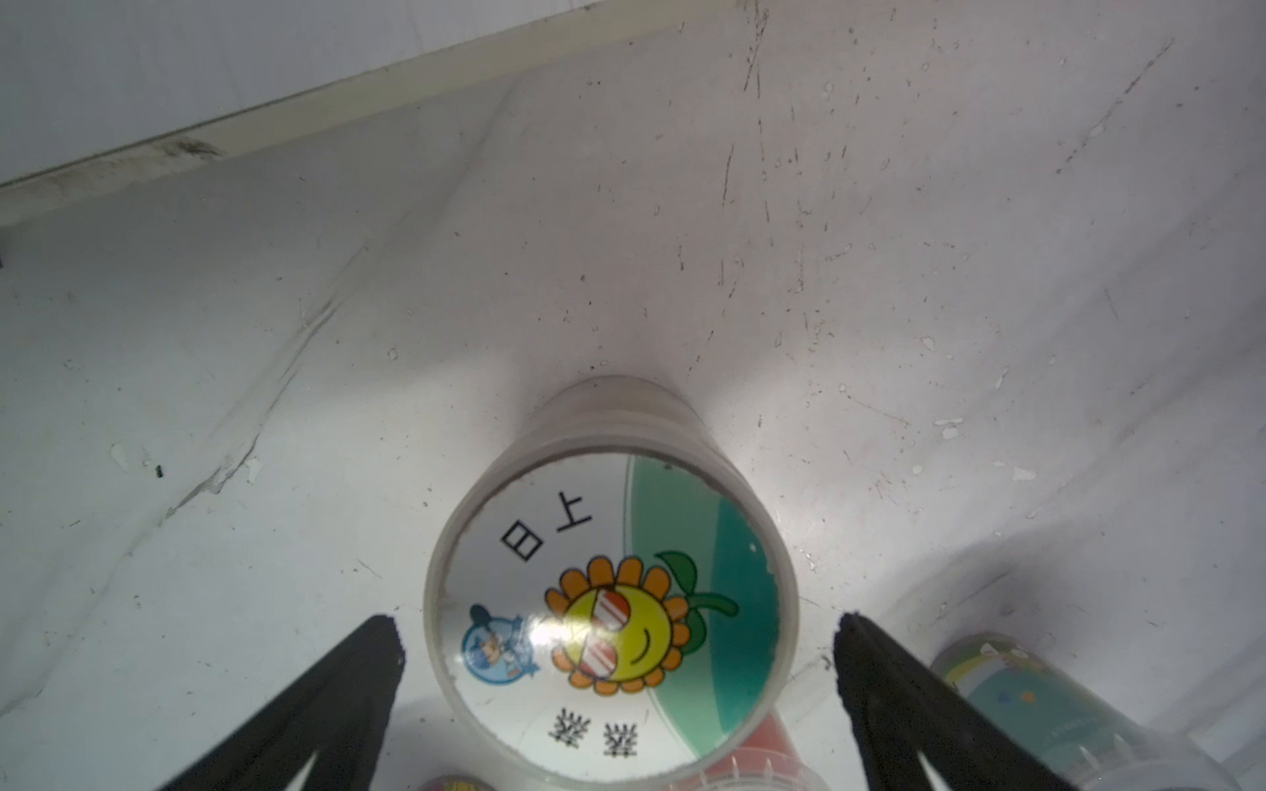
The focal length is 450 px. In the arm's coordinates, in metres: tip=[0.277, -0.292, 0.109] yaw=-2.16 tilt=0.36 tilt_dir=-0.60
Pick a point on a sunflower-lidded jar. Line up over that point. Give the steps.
Sunflower-lidded jar: at (613, 614)
Going straight down, the gripper lands at: (623, 632)
Error right in the image ≈ -0.001 m
Error up in the image ≈ 0.004 m
Image right, in the arm's axes = (cos(yaw), sin(yaw)) = (cos(-2.16), sin(-2.16)) = (-0.556, -0.831)
Image up, in the arm's axes = (-sin(yaw), cos(yaw)) = (0.831, -0.556)
Move = error right × image right + error up × image up = -0.001 × (-0.556, -0.831) + 0.004 × (0.831, -0.556) = (0.004, -0.001) m
Target = tip + move = (0.277, -0.292) + (0.004, -0.001) = (0.281, -0.293) m
Distance to move = √(0.004² + (-0.001)²) = 0.004 m
Lined up already (within 0.02 m)? 0.004 < 0.02, so yes
